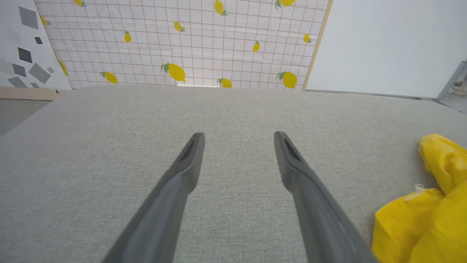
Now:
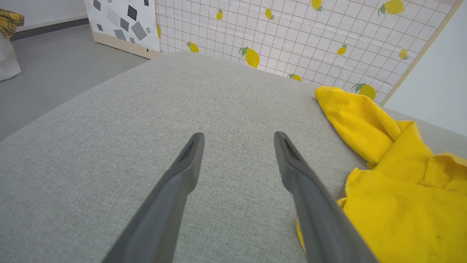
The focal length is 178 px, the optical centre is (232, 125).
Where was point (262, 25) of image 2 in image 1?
[176, 38]
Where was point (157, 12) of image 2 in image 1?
[56, 48]
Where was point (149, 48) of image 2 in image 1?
[58, 89]
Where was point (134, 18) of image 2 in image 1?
[29, 60]
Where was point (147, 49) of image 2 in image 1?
[56, 91]
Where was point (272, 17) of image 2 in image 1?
[183, 29]
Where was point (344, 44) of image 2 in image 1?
[256, 41]
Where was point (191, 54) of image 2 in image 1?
[91, 89]
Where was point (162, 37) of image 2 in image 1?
[70, 73]
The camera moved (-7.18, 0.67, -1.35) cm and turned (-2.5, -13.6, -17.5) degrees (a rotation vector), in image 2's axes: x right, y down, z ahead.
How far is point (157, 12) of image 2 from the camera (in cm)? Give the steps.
Same point in image 1: (56, 48)
Lens distortion: too large to triangulate
Estimated depth ≈ 94.9 cm
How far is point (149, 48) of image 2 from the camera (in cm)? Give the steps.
Same point in image 1: (58, 89)
Lens distortion: too large to triangulate
Estimated depth ≈ 110.2 cm
